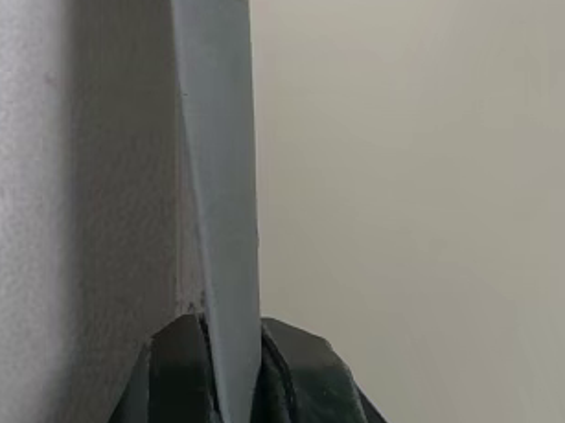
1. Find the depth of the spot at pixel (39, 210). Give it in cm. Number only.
10.4
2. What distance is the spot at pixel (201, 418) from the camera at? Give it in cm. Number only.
6.7
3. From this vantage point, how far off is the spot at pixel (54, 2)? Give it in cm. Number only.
12.4
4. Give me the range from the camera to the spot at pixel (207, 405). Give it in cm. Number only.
6.9
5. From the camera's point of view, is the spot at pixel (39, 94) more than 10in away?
nope
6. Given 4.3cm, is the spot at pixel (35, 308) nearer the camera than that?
nope
